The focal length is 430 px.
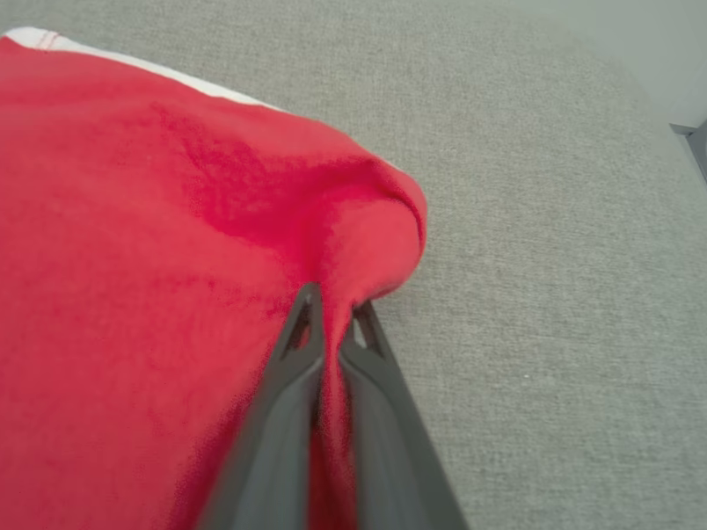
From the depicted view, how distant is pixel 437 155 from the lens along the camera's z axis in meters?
0.20

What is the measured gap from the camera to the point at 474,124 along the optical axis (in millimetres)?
218

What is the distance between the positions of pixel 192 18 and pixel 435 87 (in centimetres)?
13.4

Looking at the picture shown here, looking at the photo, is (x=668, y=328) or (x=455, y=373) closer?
(x=455, y=373)

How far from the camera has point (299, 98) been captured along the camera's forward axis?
0.661 ft

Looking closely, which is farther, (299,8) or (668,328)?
(299,8)

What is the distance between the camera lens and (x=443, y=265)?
0.17 meters

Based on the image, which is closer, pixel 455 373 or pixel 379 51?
pixel 455 373

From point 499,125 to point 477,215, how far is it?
0.210 ft

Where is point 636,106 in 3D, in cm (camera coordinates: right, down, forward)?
(16.7, -9.4, 26.8)

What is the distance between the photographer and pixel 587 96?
0.26m

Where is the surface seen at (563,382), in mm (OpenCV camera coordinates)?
(72, 41, 157)

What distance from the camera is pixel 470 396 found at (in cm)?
14.6

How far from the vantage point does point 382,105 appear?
0.21 m

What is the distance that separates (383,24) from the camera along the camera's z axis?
25.2 centimetres

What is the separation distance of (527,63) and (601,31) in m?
0.51

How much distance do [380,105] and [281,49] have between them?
6.1 centimetres
